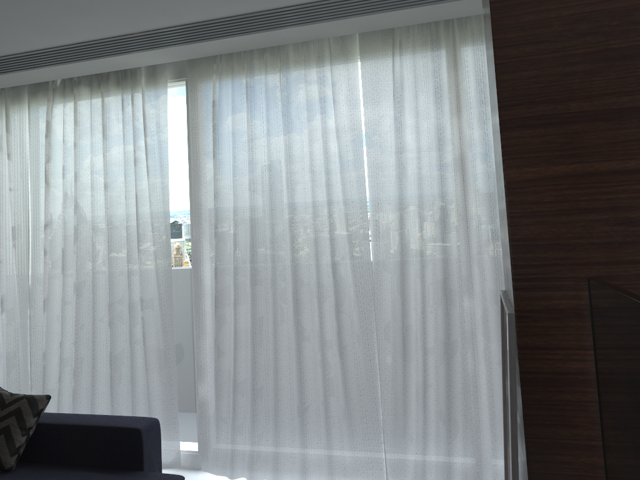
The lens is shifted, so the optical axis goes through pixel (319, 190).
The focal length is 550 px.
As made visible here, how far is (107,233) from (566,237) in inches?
120

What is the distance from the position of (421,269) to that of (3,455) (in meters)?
2.32

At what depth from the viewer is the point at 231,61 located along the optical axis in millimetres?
3429

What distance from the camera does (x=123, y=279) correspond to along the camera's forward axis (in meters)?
3.63

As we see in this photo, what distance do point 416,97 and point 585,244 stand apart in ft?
6.30

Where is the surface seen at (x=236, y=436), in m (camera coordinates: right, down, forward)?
(-0.49, 1.45, 3.25)

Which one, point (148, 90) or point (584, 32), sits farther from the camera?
point (148, 90)

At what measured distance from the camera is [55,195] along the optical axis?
3776 mm

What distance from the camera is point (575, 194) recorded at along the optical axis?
129 centimetres

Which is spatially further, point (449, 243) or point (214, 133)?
point (214, 133)

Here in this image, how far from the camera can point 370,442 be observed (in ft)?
9.99

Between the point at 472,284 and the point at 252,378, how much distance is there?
4.51 feet

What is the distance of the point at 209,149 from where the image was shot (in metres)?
3.45

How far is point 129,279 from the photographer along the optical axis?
3568 mm

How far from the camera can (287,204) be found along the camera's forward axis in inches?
127

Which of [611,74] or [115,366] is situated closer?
[611,74]

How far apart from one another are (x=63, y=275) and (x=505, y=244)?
3166mm

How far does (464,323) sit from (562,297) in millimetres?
1758

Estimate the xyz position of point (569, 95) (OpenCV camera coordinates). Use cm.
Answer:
(59, -23, 130)

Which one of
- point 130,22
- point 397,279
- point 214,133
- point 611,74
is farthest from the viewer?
point 214,133

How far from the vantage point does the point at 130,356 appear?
353 centimetres

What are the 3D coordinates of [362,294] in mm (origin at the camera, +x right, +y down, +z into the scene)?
(237, 585, 3105)

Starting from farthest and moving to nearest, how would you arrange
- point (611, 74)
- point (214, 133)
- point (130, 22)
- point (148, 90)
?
1. point (148, 90)
2. point (214, 133)
3. point (130, 22)
4. point (611, 74)
